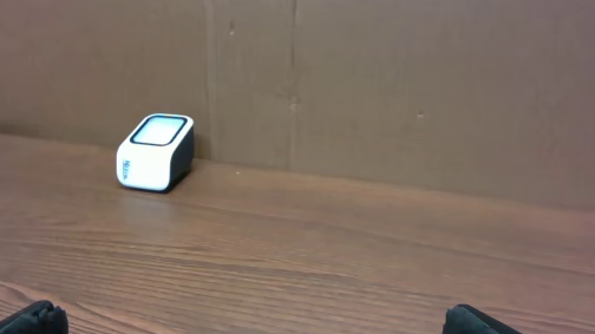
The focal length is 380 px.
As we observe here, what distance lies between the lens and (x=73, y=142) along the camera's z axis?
0.768 m

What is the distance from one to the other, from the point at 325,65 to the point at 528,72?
0.266 metres

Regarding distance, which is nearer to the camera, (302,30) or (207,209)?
(207,209)

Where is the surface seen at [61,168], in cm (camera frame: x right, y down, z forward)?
(-41.0, 0.2, 62.9)

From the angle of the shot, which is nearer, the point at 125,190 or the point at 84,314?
the point at 84,314

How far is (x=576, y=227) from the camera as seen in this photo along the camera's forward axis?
529mm

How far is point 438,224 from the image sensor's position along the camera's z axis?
1.697ft

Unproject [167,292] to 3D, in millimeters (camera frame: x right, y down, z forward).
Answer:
(-130, 124, 364)

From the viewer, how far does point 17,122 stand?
798mm

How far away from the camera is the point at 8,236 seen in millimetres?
434

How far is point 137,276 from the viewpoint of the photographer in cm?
38.4

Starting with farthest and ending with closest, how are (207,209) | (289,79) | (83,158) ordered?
(83,158)
(289,79)
(207,209)

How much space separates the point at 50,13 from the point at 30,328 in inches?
31.22

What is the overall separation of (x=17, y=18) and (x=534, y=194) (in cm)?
94.9

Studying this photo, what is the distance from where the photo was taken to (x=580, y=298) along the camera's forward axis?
0.396 meters

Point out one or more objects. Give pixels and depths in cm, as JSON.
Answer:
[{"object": "brown cardboard wall", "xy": [361, 67], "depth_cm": 57.7}, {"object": "scanner", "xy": [156, 152], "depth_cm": 54.5}]

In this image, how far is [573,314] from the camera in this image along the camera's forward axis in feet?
1.227

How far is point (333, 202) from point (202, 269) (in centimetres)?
22.8
